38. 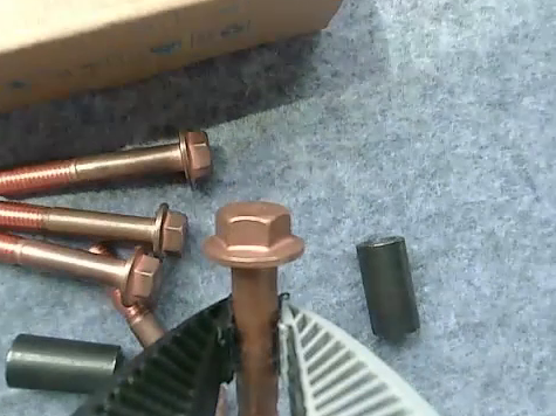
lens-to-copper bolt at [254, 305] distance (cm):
11.3
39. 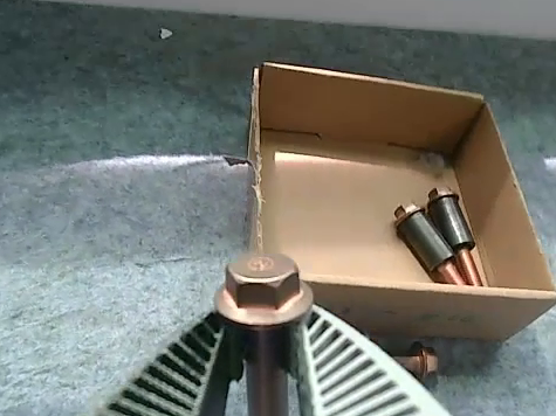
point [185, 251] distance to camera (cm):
29.9
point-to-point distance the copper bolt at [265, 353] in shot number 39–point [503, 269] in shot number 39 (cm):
23.8
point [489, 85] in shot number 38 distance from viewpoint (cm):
21.1
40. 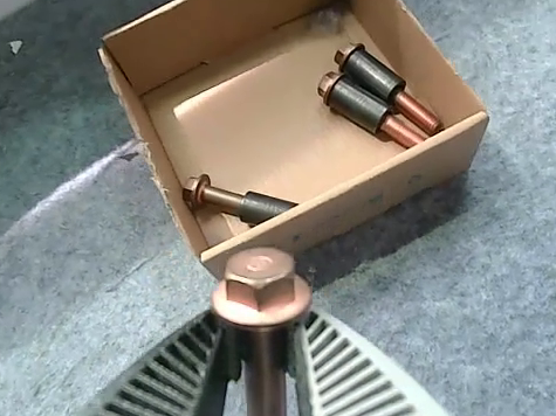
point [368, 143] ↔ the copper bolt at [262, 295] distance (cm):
21.0
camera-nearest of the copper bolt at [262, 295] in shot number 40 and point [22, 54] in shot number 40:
copper bolt at [262, 295] in shot number 40
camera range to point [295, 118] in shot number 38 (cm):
19.9
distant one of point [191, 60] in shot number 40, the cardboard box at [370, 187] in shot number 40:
point [191, 60] in shot number 40
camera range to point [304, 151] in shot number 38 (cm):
19.9
